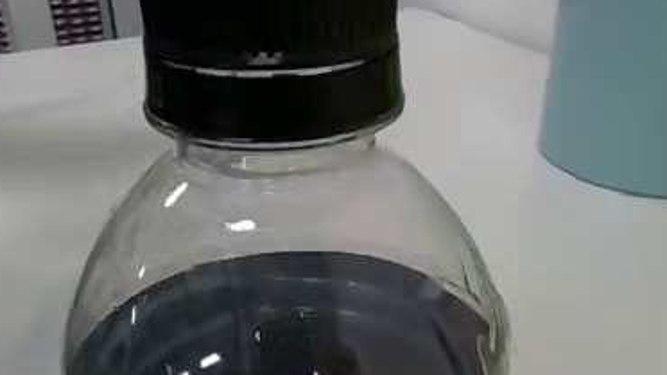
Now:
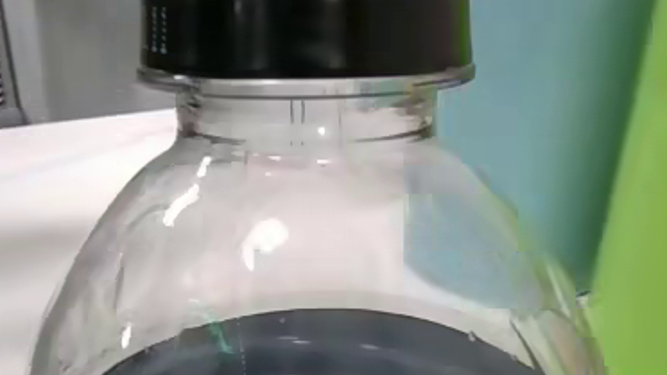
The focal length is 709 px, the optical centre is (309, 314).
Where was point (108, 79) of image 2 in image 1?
hidden
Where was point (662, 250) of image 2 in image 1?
out of view
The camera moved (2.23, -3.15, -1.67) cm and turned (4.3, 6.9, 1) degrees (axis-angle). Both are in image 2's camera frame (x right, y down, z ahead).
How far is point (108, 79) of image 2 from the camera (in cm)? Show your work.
In image 1: hidden, so can't triangulate
Estimated depth ≈ 158.8 cm
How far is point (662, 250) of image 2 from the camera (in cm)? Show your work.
In image 1: out of view, so can't triangulate
Estimated depth ≈ 32.9 cm
